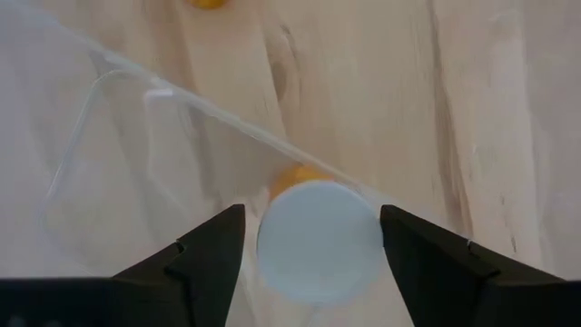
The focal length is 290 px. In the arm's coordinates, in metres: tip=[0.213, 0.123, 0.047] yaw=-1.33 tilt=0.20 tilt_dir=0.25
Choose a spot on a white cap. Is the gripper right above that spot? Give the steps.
White cap: at (320, 248)
Where the gripper would land: (317, 216)
Offset right in the image ≈ 0.001 m
Offset up in the image ≈ -0.010 m
Image right, in the arm's axes = (cos(yaw), sin(yaw)) = (cos(-1.33), sin(-1.33)) = (0.238, -0.971)
Image up, in the arm's axes = (-sin(yaw), cos(yaw)) = (0.971, 0.238)
Move = offset right × image right + offset up × image up = 0.001 × (0.238, -0.971) + (-0.010) × (0.971, 0.238) = (-0.009, -0.003) m
New position = tip + move = (0.213, 0.123) + (-0.009, -0.003) = (0.204, 0.120) m
Distance to move = √((-0.009)² + (-0.003)²) = 0.009 m
Lined up (within 0.02 m)? 0.009 < 0.02, so yes
